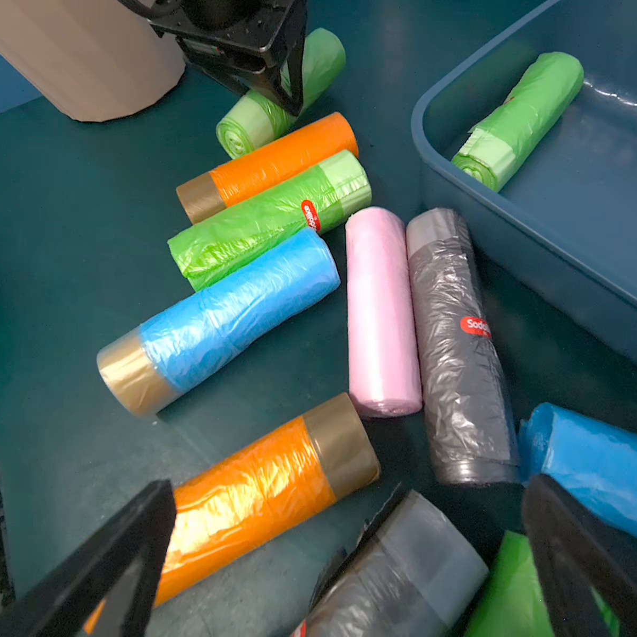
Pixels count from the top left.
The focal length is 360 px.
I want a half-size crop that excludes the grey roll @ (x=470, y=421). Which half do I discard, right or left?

right

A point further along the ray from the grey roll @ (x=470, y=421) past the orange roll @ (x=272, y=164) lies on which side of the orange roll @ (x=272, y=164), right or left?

left

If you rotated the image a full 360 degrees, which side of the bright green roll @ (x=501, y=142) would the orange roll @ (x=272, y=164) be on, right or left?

left

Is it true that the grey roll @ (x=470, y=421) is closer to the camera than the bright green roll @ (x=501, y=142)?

yes

